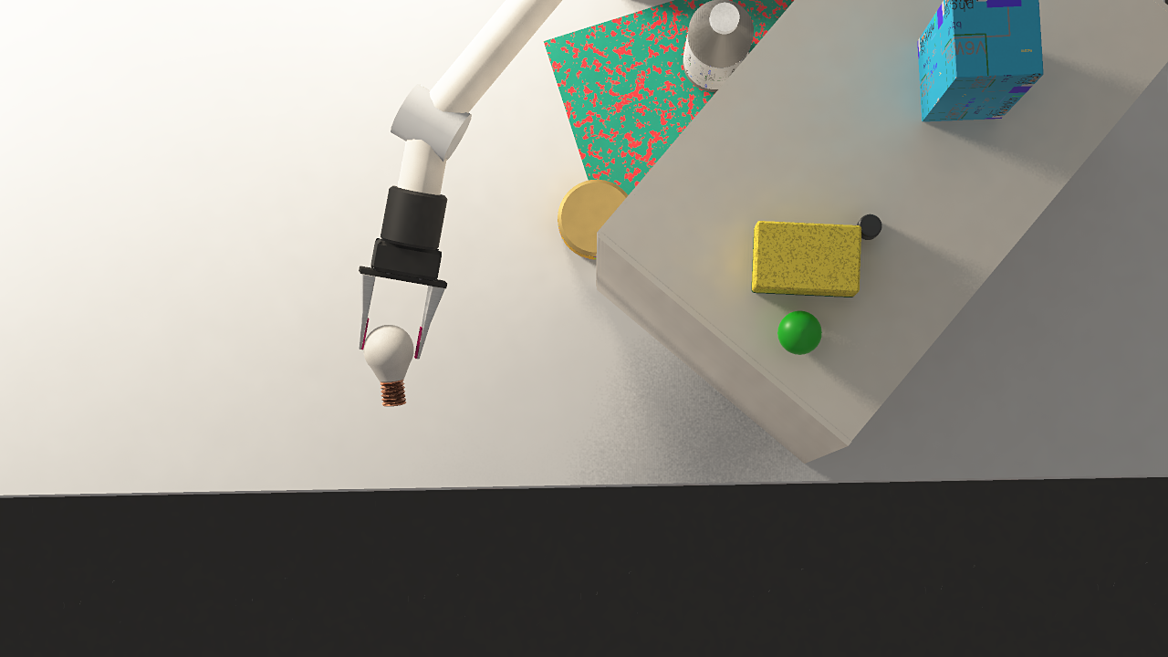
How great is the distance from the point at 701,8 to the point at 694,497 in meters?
1.107

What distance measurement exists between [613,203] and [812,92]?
17.21 inches

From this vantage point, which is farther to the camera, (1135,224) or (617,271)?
(1135,224)

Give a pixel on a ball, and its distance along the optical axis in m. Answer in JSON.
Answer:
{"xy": [799, 332], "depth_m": 2.069}

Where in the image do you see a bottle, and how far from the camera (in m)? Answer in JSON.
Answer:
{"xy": [716, 43], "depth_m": 2.389}

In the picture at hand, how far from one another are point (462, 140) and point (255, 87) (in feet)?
0.782

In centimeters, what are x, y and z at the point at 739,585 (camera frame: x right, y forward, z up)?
(22.5, 334.5, -37.1)

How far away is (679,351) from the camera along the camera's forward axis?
2.474 meters

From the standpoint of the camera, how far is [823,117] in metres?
2.128

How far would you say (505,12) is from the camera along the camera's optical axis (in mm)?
2327

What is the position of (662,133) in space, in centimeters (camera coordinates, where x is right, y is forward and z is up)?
(8.7, 256.3, 21.6)

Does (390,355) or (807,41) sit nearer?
(807,41)

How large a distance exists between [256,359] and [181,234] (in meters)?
0.163

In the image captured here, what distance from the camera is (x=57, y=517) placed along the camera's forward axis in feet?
11.016

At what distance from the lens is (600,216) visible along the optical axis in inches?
99.18

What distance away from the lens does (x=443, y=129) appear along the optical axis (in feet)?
7.657

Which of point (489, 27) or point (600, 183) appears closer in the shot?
point (489, 27)

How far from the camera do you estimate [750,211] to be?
6.954 feet

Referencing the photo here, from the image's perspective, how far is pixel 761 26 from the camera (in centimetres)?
257.4
